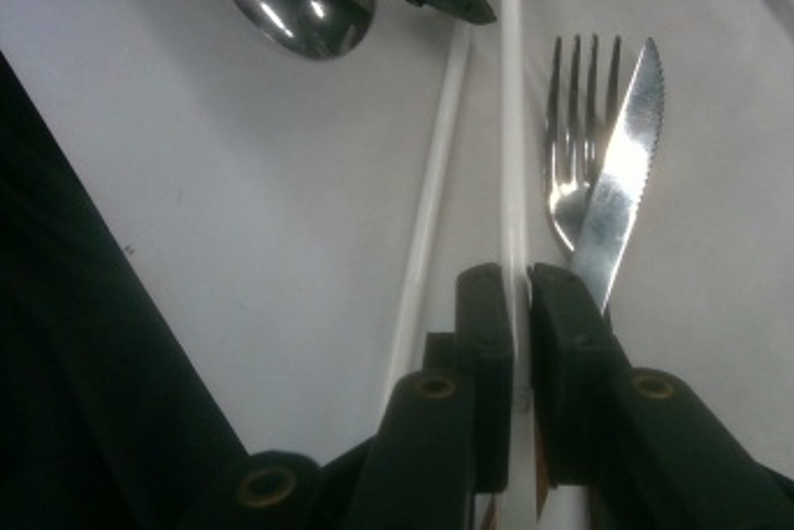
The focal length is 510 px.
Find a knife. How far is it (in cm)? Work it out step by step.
Position in the image: (621, 187)
Edge pixels: (602, 167), (646, 182)
Span in the image = sqrt((646 - 602)^2 + (182 - 167)^2) = 46 px
Real span ≈ 1.4 cm
Distance = focal length * real span / span in the image = 510 * 1.4 / 46 = 15.5 cm
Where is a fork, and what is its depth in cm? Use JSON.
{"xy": [574, 142], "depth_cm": 16.1}
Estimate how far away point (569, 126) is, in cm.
16.3
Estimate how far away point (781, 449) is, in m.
0.16
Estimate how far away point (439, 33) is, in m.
0.16
